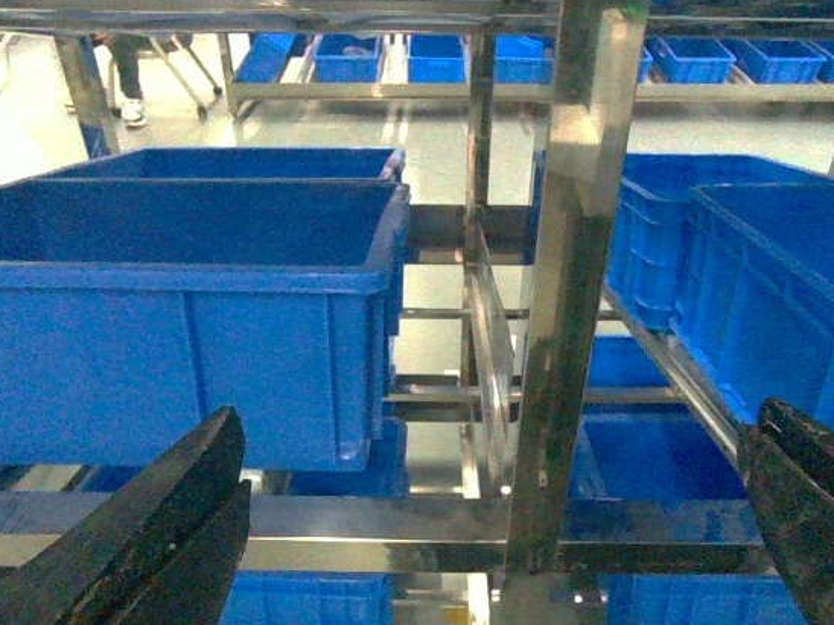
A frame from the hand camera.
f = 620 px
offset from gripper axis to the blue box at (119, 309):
Left: 236 millimeters, then down: 170 millimeters.
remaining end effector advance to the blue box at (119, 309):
286 millimeters.
